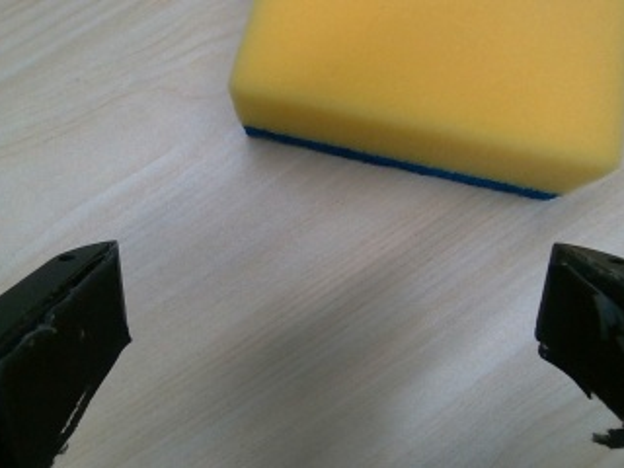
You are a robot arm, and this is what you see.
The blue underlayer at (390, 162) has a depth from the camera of 14.7 cm.
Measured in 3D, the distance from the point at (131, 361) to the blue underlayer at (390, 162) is 11.1 cm.
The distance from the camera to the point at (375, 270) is 14.6 cm.
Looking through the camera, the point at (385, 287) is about 14.5 cm away.
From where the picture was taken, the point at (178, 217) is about 14.8 cm away.
